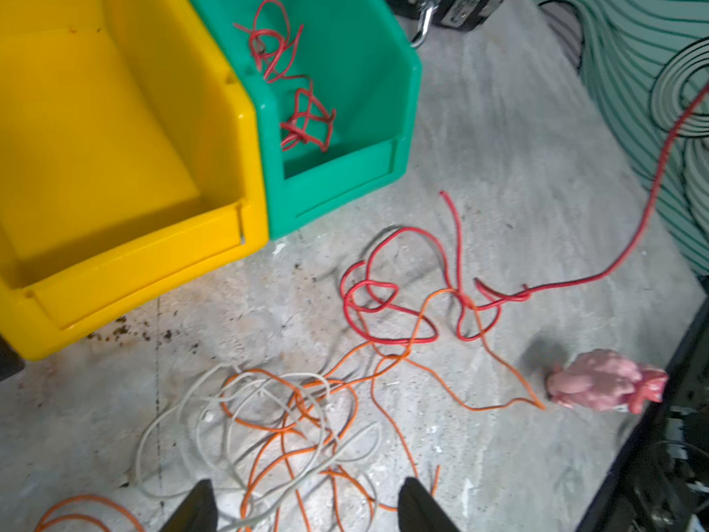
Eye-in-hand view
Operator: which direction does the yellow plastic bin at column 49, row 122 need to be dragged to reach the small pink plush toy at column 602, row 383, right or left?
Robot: right
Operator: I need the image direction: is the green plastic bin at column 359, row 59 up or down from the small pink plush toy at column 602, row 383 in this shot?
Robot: up
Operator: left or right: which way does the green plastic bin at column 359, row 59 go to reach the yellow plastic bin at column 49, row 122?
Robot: left
